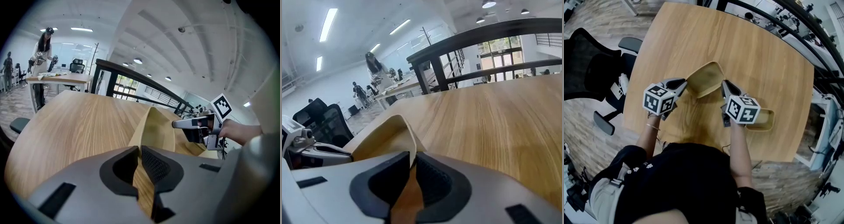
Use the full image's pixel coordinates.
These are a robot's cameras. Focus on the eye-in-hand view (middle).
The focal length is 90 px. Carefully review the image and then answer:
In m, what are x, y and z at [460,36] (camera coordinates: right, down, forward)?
(0.206, -0.382, 0.384)

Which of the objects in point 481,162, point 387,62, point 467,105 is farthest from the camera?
point 387,62

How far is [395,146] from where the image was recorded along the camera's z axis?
0.161 m

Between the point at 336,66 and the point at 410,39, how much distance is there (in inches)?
166.95

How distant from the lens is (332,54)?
9.565 feet

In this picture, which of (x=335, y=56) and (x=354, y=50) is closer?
(x=335, y=56)

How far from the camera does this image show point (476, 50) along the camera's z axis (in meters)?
5.212

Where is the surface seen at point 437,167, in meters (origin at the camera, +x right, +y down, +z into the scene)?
(0.013, 0.046, 0.074)

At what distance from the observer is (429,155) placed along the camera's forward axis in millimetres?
96

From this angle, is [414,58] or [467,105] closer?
[467,105]

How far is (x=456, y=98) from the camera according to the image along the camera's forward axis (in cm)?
39.4

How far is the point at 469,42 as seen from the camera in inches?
15.48

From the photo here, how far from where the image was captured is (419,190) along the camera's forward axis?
15.1 cm

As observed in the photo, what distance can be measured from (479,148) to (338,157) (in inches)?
11.03

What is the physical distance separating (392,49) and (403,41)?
834mm

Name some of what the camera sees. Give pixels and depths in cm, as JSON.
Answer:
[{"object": "wall", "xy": [383, 133], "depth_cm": 17.1}]

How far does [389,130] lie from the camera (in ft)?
0.560

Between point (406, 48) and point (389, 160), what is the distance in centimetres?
589.6
